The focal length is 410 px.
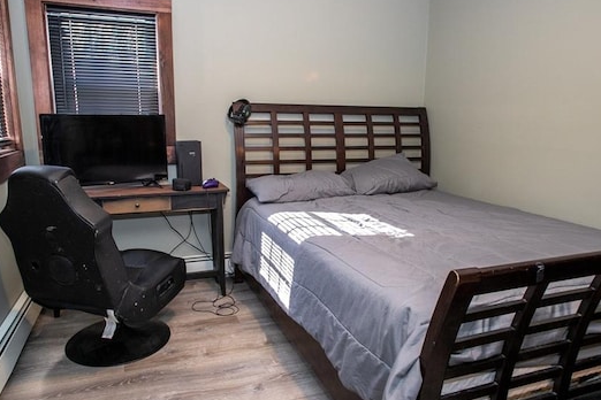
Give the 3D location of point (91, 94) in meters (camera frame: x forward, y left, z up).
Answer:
(2.95, 1.50, 0.76)

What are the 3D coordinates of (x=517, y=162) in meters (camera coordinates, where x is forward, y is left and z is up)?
(2.93, -1.54, 0.26)

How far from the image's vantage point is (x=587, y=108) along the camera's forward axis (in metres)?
2.46

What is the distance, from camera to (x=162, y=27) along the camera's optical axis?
2.97 m

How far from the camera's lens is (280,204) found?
2.96m

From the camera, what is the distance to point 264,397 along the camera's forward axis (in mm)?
1952

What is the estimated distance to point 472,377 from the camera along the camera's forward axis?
4.21 feet

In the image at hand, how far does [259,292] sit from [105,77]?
1.91 m

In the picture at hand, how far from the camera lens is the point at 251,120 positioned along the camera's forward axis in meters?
3.27

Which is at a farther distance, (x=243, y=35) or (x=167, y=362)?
(x=243, y=35)

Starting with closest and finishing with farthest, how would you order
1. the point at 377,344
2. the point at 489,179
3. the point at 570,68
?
1. the point at 377,344
2. the point at 570,68
3. the point at 489,179

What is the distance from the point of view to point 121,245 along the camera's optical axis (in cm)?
318

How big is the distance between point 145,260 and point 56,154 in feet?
3.22

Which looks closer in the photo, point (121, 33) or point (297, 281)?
point (297, 281)

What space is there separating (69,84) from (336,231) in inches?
85.7

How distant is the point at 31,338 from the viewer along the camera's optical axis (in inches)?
95.2

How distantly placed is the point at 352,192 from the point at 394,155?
2.10 feet

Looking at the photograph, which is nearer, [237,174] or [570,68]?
[570,68]

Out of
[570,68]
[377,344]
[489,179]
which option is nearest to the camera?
[377,344]

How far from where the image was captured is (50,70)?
9.16 feet

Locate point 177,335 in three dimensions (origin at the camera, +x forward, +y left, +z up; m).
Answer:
(2.50, 0.75, -0.83)

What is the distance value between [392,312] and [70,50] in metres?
2.80

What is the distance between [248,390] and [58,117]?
82.0 inches
